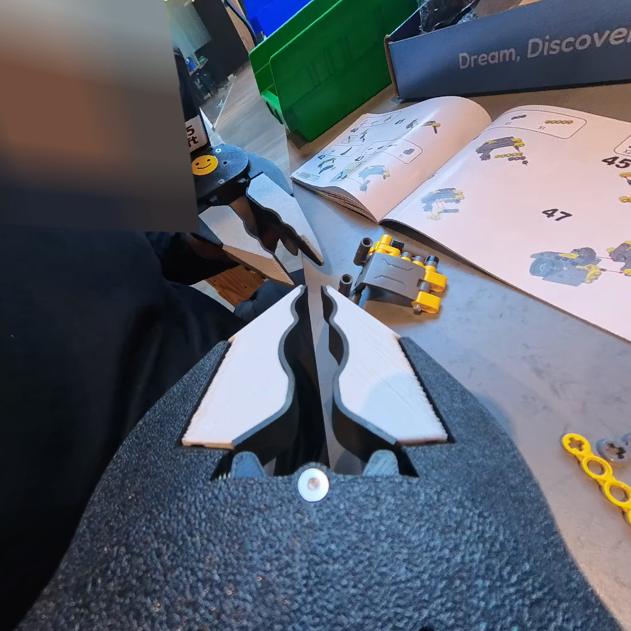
Give the depth of the surface at (170, 448) relative to the camera. -> I'd say 6.2cm.
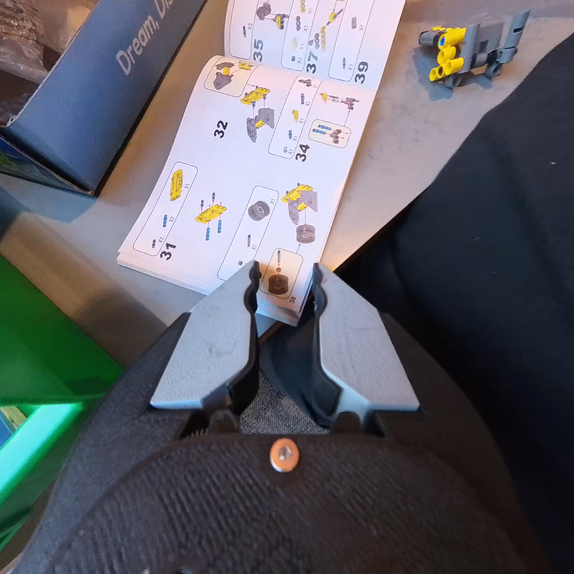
Give the depth of the surface at (380, 560) relative to the camera. -> I'd say 3.8cm.
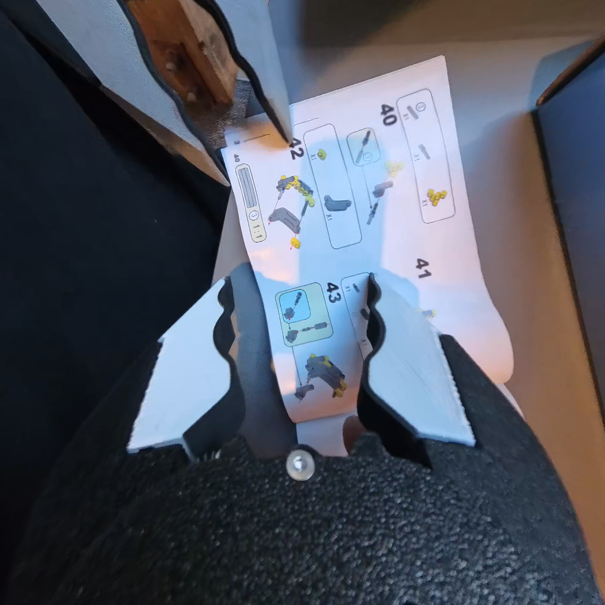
Give the depth of the surface at (0, 316) relative to the camera. -> I'd say 10.5cm.
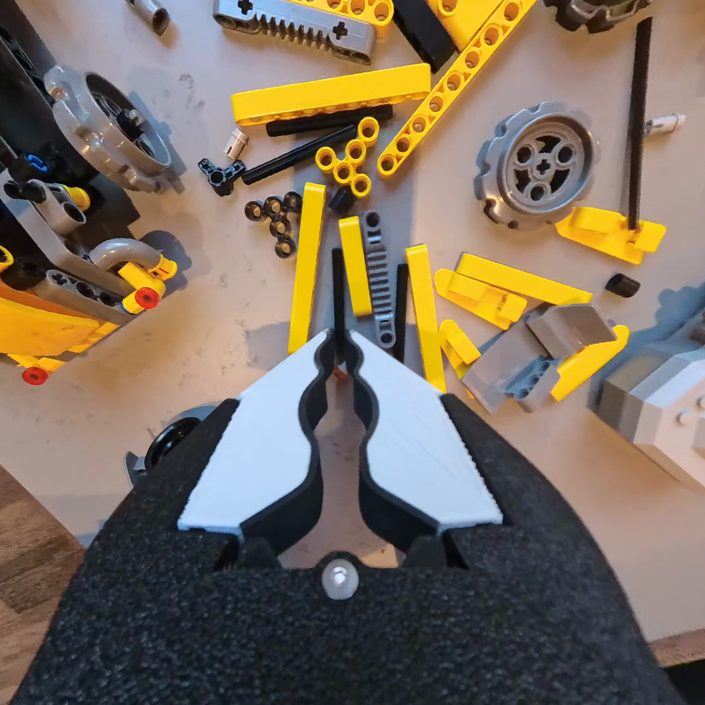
Give the depth of the surface at (71, 277) relative to the camera. -> I'd say 11.4cm.
